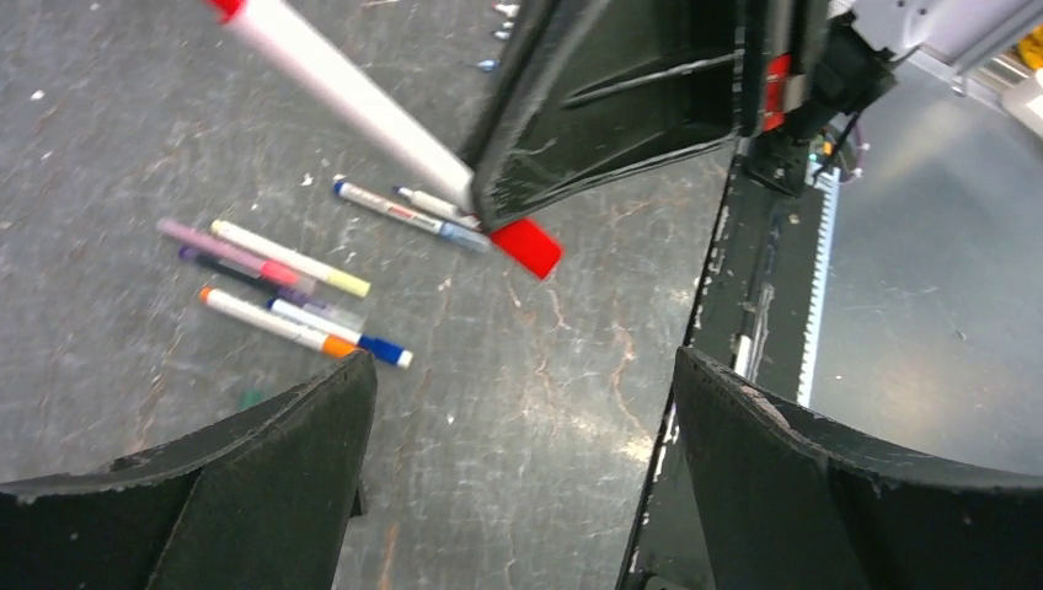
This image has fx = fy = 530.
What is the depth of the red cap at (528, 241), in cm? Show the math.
True span ~ 1.1 cm
Endpoints: (515, 259), (539, 227)
Apparent span = sqrt((539 - 515)**2 + (259 - 227)**2) = 40 px
Distance from the camera = focal length * true span / apparent span = 530 * 1.1 / 40 = 14.6 cm
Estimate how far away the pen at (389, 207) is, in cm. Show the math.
True span ~ 13.6 cm
Endpoints: (333, 186), (489, 246)
Apparent span = sqrt((489 - 333)**2 + (246 - 186)**2) = 167 px
Distance from the camera = focal length * true span / apparent span = 530 * 13.6 / 167 = 43.2 cm
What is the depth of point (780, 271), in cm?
53.4
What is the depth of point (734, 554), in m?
0.105
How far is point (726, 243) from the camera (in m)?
0.529
